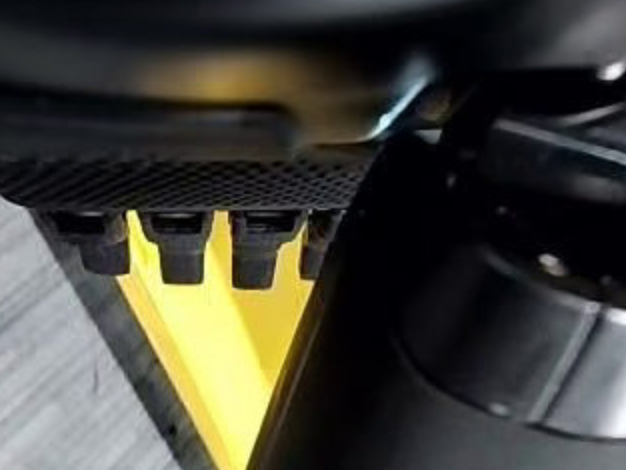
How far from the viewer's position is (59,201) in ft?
0.32

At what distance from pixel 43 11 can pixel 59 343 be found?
0.73 m

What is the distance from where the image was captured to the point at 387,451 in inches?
2.64

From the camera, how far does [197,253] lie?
0.18 meters

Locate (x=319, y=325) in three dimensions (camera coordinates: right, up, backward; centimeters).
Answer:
(0.1, -1.1, -7.3)

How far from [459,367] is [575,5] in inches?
1.27

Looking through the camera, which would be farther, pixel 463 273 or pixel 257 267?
pixel 257 267

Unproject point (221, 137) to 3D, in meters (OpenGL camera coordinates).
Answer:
(-0.010, 0.010, -0.068)

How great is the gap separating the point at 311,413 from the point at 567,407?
28 millimetres

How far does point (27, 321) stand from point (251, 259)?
0.60 m

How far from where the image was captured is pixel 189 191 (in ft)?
0.33

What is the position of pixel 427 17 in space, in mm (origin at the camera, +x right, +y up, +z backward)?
(9, 17, -53)

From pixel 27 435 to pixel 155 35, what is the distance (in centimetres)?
74.8

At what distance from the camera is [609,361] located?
61 mm

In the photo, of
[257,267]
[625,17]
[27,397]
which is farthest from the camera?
[27,397]

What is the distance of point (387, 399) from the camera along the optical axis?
6.6cm

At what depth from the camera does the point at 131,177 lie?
3.76 inches

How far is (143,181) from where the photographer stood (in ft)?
0.32

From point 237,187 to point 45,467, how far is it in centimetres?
74.7

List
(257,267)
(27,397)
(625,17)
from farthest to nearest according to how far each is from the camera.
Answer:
(27,397)
(257,267)
(625,17)

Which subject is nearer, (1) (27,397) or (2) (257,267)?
(2) (257,267)

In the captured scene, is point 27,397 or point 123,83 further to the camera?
point 27,397

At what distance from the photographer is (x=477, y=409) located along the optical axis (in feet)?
0.21
